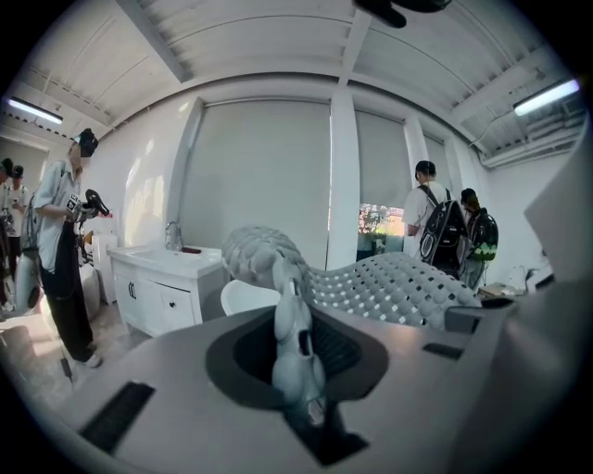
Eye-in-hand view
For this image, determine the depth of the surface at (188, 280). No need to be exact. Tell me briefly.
24 inches from the camera.

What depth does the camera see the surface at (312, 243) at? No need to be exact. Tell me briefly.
About 49 inches.

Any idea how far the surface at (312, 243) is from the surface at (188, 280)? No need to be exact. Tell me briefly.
About 39 inches.

